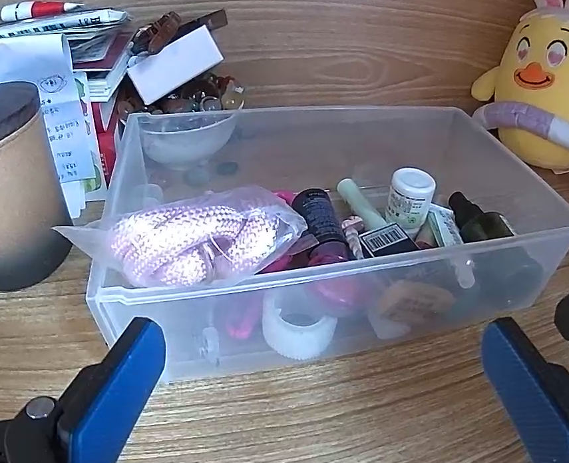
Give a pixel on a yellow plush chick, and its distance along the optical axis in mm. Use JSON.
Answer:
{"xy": [558, 98], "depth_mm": 308}

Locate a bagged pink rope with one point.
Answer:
(191,238)

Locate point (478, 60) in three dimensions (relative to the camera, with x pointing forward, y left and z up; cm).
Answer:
(41.7, -22.9, 20.3)

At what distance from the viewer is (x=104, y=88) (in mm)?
257

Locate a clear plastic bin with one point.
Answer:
(118,178)

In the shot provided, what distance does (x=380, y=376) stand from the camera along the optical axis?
20.4 centimetres

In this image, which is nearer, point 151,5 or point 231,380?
point 231,380

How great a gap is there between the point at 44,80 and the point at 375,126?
24.2 centimetres

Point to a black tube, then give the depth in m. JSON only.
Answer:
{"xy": [321, 215], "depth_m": 0.248}

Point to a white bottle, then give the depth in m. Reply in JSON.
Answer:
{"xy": [411, 198], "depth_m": 0.248}

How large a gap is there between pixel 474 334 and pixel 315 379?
0.335 ft

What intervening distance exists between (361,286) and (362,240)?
0.080 metres

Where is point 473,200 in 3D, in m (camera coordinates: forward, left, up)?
(0.297, -0.148, 0.023)

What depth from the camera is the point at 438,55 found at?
0.406 metres

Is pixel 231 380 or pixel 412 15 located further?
pixel 412 15

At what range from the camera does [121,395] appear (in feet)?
0.283

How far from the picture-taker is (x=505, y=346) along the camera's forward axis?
0.301 ft

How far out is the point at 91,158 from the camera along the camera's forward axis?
286mm

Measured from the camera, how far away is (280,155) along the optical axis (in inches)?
11.77

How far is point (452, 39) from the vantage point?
0.395 metres

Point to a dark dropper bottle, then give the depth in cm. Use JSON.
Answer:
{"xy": [478, 222], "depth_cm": 24.7}

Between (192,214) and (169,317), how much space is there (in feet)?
0.154

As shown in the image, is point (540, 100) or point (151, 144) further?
point (540, 100)
